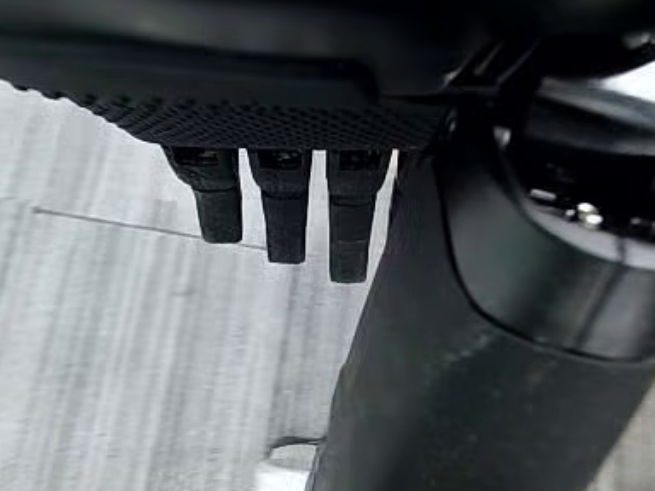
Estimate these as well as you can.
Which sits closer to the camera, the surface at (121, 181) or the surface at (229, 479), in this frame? surface at (229, 479)
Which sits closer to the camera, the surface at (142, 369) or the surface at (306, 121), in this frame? surface at (306, 121)
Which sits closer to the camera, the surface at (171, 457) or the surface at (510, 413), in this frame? surface at (510, 413)
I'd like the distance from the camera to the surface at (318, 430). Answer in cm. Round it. 63
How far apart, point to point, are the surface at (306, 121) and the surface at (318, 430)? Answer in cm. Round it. 60
